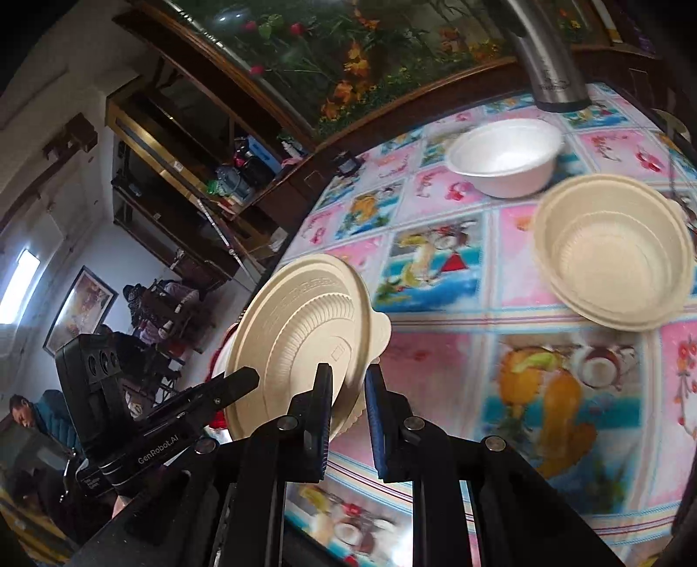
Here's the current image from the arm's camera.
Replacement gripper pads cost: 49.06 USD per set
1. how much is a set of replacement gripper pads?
49.06 USD
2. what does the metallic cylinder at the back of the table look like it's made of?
It looks like brushed metal, probably stainless steel.
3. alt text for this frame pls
A black two-jaw gripper beside a beige bowl over a table with a colorful fruit-print tablecloth.
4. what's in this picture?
A wrist or hand-held camera view of a black gripper at a beige bowl, with more bowls and a metallic cylinder on a patterned tablecloth, and a room with shelves and a framed picture behind.
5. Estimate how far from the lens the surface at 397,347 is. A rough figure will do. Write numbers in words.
twenty-five centimetres
